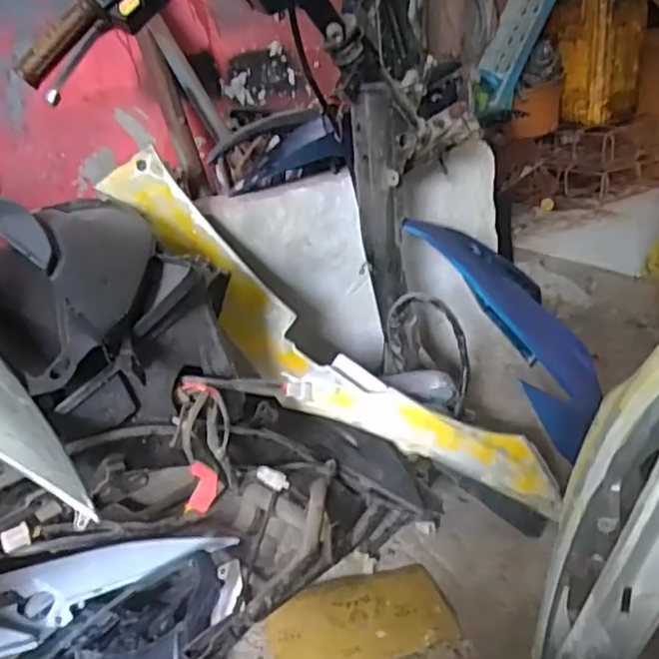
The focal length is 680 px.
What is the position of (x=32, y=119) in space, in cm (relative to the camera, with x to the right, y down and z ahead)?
(-67.8, -48.0, 154.7)

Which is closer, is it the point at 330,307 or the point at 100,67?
the point at 330,307

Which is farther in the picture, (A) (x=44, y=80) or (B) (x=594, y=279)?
(B) (x=594, y=279)

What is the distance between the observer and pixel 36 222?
0.69 m

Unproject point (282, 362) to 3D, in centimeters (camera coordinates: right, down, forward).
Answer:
(-6.6, 4.7, 94.6)

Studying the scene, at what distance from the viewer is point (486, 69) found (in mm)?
1977

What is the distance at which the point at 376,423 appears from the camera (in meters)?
0.94

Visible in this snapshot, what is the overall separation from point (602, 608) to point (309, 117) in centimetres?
87.0

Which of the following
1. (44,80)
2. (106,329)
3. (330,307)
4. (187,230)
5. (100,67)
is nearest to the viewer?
(106,329)

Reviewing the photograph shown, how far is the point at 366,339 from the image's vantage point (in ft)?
4.30

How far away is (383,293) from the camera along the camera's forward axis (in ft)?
3.39

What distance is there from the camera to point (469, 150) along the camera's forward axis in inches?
49.62

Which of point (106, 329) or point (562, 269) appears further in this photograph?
point (562, 269)

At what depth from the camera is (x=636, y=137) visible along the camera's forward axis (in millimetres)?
2164

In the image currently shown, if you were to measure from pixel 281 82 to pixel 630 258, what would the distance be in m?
1.00

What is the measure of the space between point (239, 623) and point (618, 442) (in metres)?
0.41

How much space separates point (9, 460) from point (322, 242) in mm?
714

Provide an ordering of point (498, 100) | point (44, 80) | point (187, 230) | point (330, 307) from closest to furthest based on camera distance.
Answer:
point (44, 80) < point (187, 230) < point (330, 307) < point (498, 100)

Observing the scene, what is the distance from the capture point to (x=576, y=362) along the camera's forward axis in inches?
37.54

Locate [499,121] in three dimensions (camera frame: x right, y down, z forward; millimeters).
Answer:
(505, -617, 2010)

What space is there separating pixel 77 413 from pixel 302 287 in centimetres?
61.9

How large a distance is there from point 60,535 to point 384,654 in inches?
17.04

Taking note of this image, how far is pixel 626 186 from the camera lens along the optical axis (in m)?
2.02
